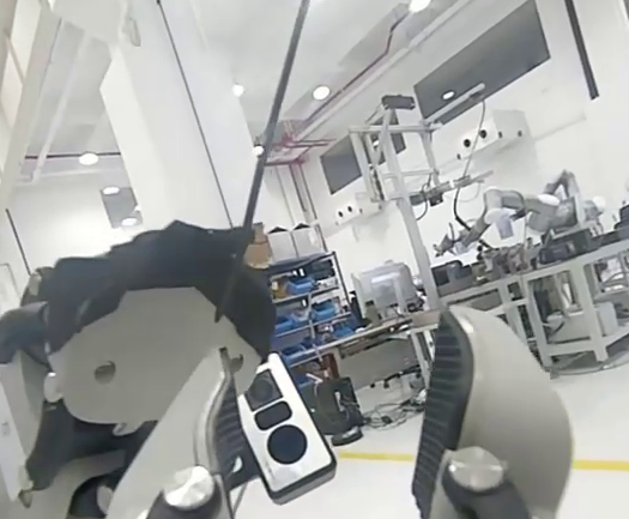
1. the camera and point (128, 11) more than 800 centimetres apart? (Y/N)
N.
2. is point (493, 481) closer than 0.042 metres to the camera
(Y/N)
N.
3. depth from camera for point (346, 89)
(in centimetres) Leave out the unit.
650
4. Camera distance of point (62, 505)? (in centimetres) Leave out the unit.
15
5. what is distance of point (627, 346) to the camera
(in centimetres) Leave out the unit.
378
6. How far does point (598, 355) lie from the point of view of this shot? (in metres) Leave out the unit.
3.46
